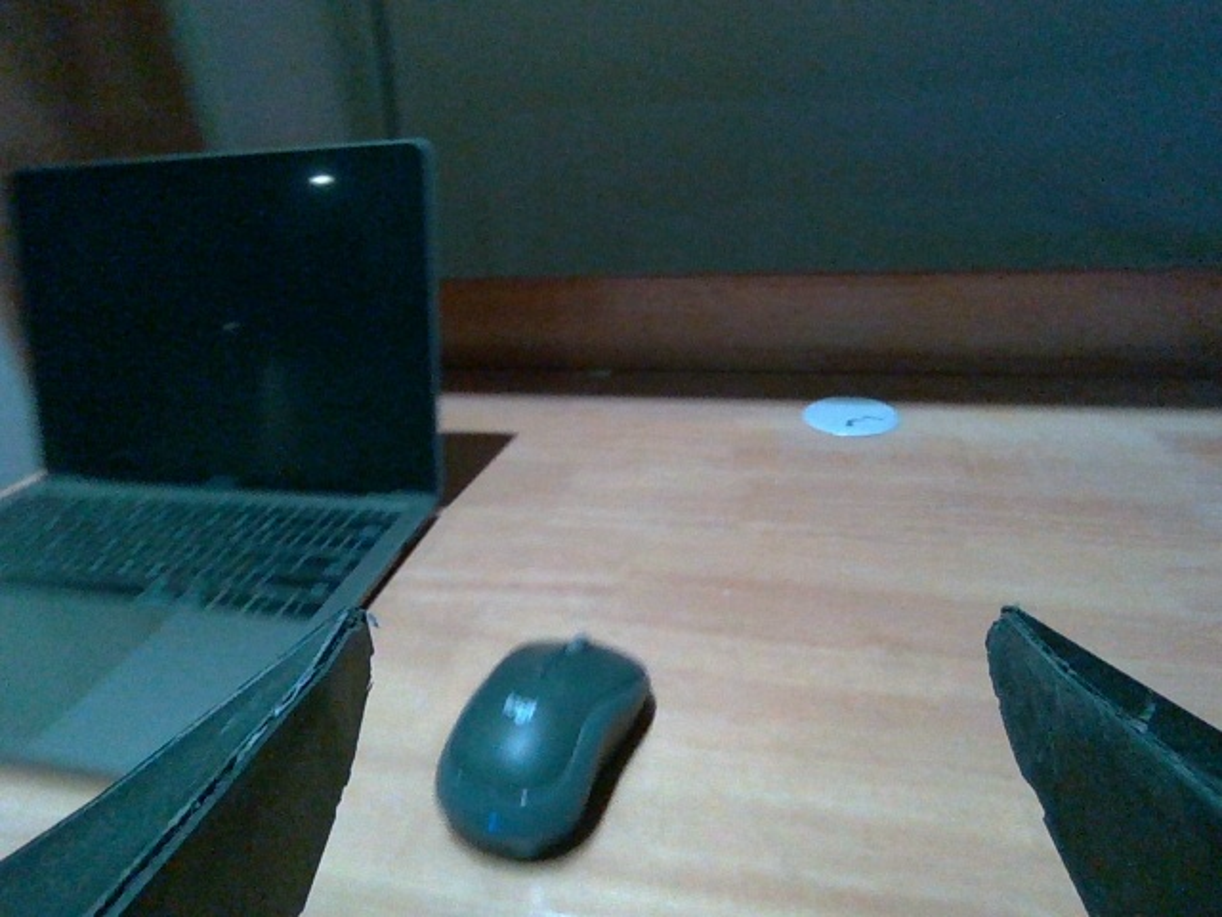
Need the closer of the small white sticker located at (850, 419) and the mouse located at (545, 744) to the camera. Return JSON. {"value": "mouse"}
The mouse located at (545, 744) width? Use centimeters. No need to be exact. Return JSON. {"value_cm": 5}
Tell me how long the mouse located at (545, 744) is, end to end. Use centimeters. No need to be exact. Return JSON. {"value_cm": 8}
